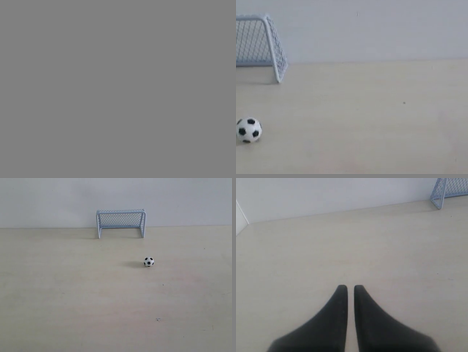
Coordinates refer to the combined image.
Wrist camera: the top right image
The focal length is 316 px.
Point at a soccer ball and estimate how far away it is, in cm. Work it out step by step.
Location: (248, 129)
Opposite edges: (248, 116), (248, 142)
Apparent size = 142 - 116 = 26 px
Physical size: about 3.6 cm
Depth = focal length * physical size / apparent size = 316 * 3.6 / 26 = 43.8 cm
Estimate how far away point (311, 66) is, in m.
0.67
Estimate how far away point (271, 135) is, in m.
0.47
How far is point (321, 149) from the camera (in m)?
0.44
